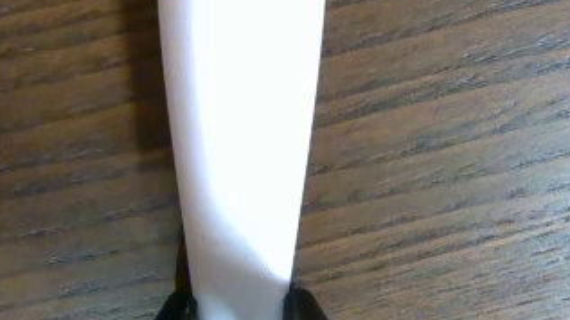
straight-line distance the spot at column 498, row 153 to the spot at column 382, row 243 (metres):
0.023
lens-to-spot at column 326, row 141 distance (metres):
0.091
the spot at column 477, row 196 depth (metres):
0.096
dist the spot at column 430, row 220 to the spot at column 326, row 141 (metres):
0.022
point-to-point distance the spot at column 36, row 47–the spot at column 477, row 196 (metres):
0.072
